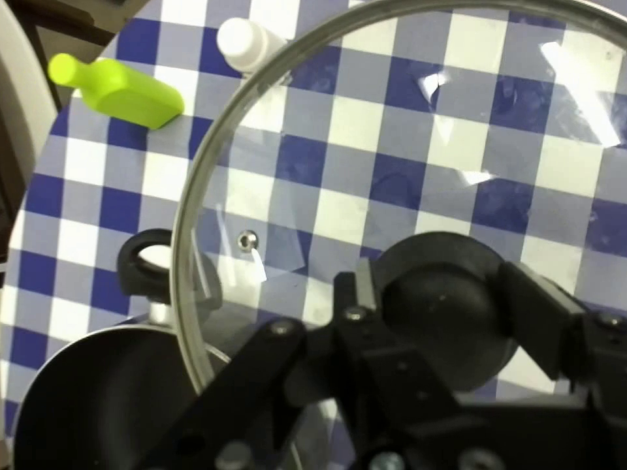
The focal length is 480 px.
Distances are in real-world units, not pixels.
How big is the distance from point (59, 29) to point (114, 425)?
94.9 centimetres

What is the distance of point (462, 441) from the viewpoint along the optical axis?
0.074 metres

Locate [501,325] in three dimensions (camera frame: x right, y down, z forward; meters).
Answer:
(0.060, 0.029, 0.148)

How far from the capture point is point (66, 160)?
494mm

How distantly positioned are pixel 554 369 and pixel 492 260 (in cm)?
4.6

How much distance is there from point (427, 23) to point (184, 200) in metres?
0.133

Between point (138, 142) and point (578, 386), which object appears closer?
point (578, 386)

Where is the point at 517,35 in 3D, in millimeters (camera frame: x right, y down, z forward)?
(79, -77, 180)

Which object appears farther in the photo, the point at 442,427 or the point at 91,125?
the point at 91,125

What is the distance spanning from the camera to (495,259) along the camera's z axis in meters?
0.164

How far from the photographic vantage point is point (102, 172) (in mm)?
484

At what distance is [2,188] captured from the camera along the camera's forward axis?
83.9 cm

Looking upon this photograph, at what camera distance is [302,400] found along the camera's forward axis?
11.6 centimetres

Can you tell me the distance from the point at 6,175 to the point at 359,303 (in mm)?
903

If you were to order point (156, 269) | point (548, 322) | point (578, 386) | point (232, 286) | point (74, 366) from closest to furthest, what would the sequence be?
point (578, 386)
point (548, 322)
point (232, 286)
point (156, 269)
point (74, 366)

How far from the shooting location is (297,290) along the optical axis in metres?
0.226

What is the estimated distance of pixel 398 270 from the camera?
15.6cm

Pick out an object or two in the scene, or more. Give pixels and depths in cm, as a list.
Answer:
- knob (444, 313): 14.6 cm
